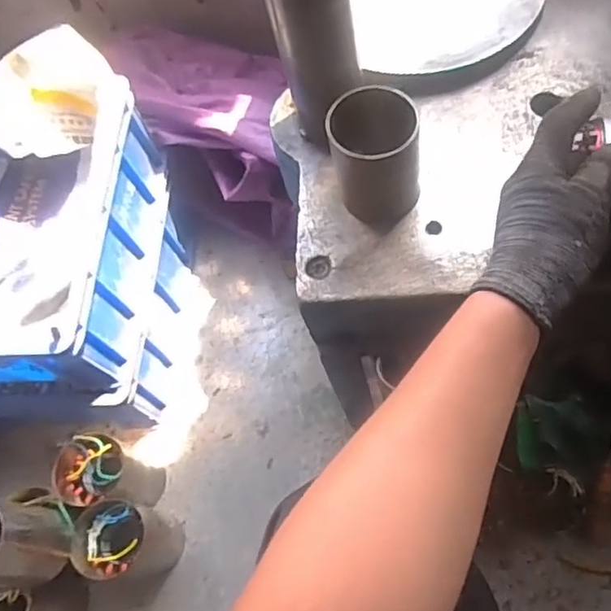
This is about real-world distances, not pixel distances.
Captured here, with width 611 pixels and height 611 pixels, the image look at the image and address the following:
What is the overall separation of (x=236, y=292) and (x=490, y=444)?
713mm

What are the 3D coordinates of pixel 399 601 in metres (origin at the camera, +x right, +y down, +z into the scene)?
(0.049, 0.153, 0.297)

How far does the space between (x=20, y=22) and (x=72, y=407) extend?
2.298ft

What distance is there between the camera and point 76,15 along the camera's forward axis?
1152 millimetres

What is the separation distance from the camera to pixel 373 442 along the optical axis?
327 millimetres

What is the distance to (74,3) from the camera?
3.710ft

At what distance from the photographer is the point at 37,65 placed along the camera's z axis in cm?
83.2

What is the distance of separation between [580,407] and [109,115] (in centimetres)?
73.0

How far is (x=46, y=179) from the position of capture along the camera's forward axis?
96.2 centimetres

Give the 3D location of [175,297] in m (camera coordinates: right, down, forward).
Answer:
(-0.200, -0.011, 0.999)

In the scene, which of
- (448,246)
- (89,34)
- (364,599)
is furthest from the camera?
(89,34)

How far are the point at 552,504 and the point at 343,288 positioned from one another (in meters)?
0.493

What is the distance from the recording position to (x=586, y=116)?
1.319ft

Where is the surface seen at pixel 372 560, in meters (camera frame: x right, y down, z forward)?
(0.035, 0.130, 0.296)

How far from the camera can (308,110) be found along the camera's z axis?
527 mm

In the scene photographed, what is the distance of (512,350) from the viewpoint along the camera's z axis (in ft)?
1.112

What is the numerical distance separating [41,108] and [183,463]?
20.64 inches

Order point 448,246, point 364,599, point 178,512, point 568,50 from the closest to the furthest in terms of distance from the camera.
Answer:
point 364,599 < point 448,246 < point 568,50 < point 178,512

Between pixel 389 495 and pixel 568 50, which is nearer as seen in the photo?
pixel 389 495

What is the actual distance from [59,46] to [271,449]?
23.63 inches

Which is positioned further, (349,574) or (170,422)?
(170,422)

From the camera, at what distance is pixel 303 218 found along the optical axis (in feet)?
1.723

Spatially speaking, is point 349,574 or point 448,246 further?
point 448,246
